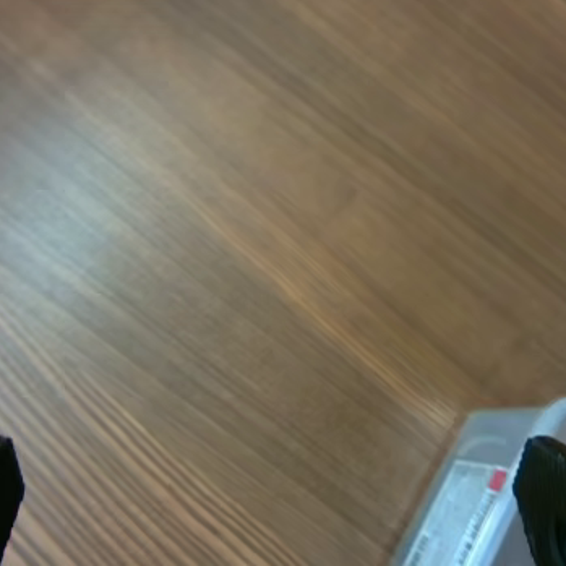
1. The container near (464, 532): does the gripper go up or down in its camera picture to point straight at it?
down
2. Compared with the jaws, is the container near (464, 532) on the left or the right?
right
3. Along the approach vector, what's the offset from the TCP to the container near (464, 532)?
124 millimeters
